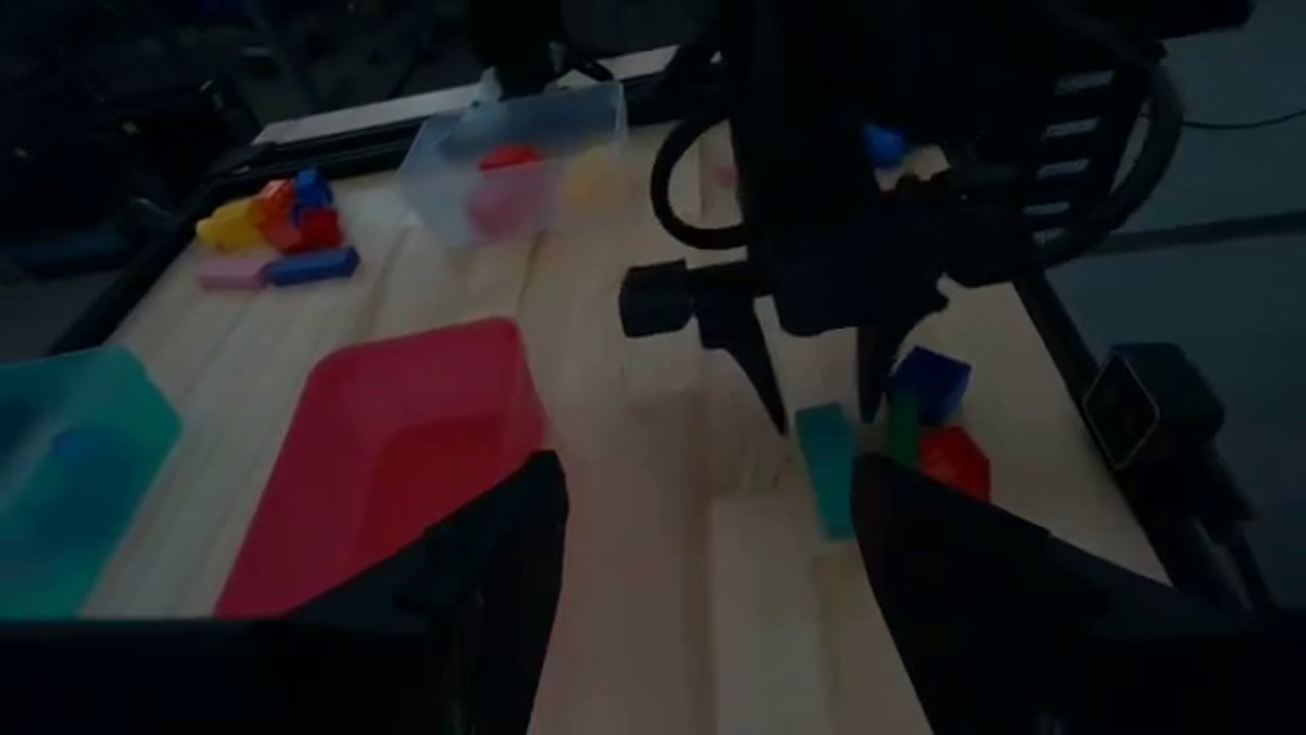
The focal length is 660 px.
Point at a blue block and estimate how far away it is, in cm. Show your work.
Position in the image: (333, 264)
Endpoints: (265, 274), (358, 260)
Span in pixels = √((358 - 265)² + (274 - 260)²) = 94 px
True span ≈ 8.6 cm
Depth = focal length · true span / span in pixels = 660 · 8.6 / 94 = 60.4 cm
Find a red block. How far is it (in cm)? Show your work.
Position in the image: (953, 460)
Endpoints: (923, 442), (988, 472)
Span in pixels = √((988 - 923)² + (472 - 442)²) = 72 px
True span ≈ 3.2 cm
Depth = focal length · true span / span in pixels = 660 · 3.2 / 72 = 29.3 cm
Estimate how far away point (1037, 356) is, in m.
0.372
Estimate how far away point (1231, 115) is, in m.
1.776
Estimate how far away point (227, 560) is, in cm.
38.3
